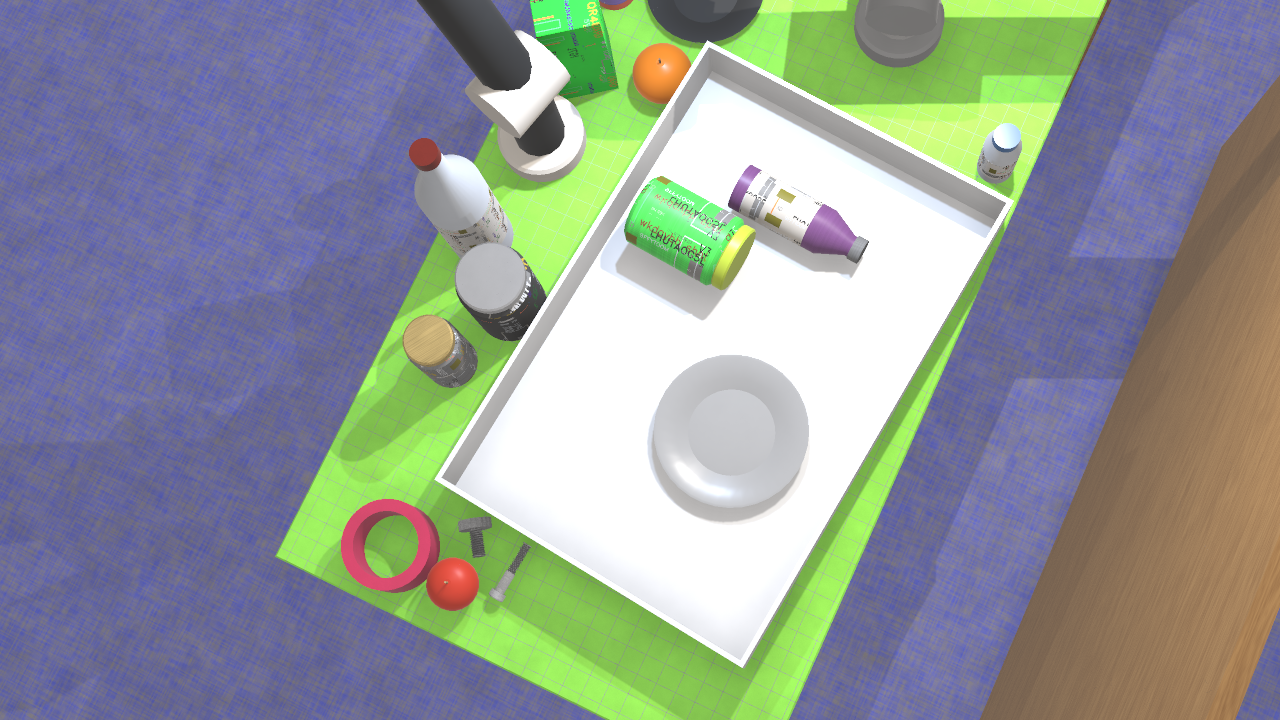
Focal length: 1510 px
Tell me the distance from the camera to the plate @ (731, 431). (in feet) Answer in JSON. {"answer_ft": 5.7}
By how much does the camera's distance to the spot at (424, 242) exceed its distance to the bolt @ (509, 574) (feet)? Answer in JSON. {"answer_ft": 3.3}
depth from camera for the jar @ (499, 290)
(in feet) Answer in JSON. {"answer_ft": 5.4}
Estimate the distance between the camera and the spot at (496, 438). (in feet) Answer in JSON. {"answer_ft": 5.8}
